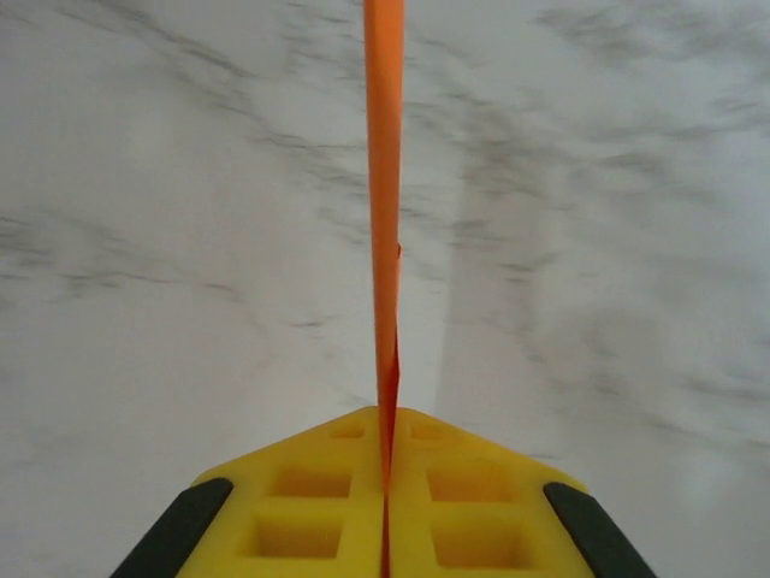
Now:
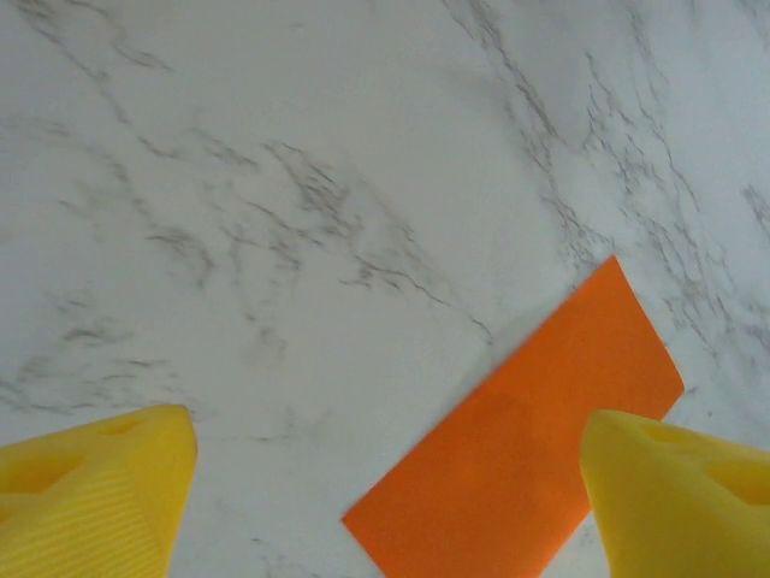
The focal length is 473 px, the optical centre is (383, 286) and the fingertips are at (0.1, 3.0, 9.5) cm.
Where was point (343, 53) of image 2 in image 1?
out of view
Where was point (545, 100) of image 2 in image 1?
[225, 50]
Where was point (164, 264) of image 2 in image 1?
out of view
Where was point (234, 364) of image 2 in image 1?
out of view
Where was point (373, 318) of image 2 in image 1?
[96, 322]
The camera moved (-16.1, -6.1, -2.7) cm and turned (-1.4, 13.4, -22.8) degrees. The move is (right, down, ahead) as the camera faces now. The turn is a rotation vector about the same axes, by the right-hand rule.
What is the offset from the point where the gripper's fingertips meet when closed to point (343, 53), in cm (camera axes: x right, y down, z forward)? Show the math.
Match in image 1: out of view, so can't triangulate
Estimated depth ≈ 19.6 cm
Right of the camera ≈ -1.7 cm
Down from the camera ≈ -9.8 cm
Offset = (right, down, depth) − fingertips = (-1.7, -9.8, 19.6) − (0.1, 3.0, 9.5) = (-1.8, -12.8, 10.1) cm
Between the fingers? no
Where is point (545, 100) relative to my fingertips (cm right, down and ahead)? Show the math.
Match in image 1: (225, 50)
Lens distortion: small
With the camera's turn undone = (225, 50) rotated by (1.4, -13.4, 22.8) degrees = (212, -56)
Disparity in x = 212 − 545 = -333 px
Pixels from centre = 212 − 383 = -171 px
Depth = (focal length × move right − pixels from centre × move ahead) / disparity = (473 × (-16.1) − (-171) × (-2.7)) / (-333) = (-7615.3 − 461.7) / (-333) = -8077 / (-333) = 24.3 cm
Right of the camera ≈ 8.4 cm
Down from the camera ≈ -9.7 cm
Offset = (right, down, depth) − fingertips = (8.4, -9.7, 24.3) − (0.1, 3.0, 9.5) = (8.3, -12.7, 14.8) cm
Between the fingers? no
